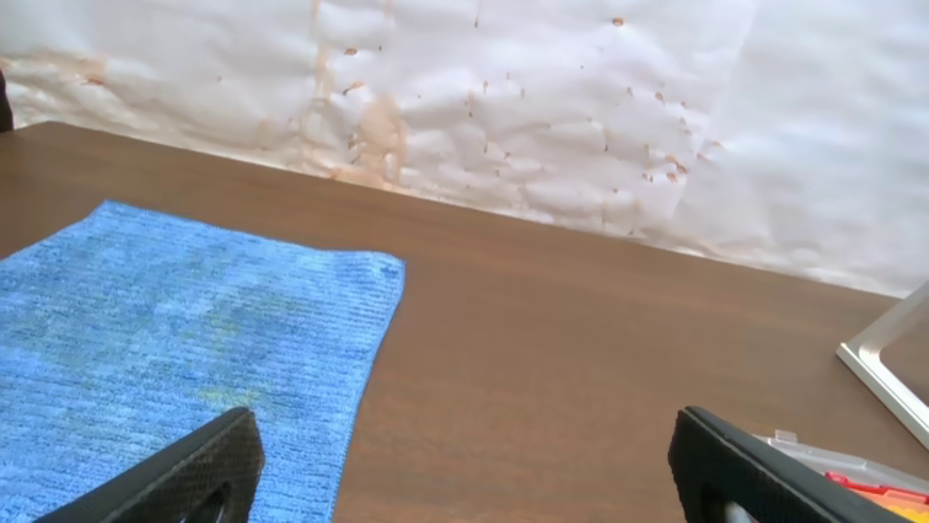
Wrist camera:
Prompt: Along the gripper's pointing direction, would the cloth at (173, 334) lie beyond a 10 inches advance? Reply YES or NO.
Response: NO

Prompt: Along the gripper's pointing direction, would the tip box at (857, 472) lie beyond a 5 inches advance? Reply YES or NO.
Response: YES

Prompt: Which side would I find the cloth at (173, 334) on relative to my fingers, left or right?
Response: left

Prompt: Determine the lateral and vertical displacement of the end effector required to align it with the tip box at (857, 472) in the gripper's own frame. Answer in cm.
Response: 27.8 right, then 21.1 down

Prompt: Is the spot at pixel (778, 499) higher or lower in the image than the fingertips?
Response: lower

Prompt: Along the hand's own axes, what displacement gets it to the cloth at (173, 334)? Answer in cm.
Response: 21.2 left, then 11.9 down, then 19.0 forward

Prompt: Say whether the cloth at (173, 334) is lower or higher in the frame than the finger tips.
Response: higher

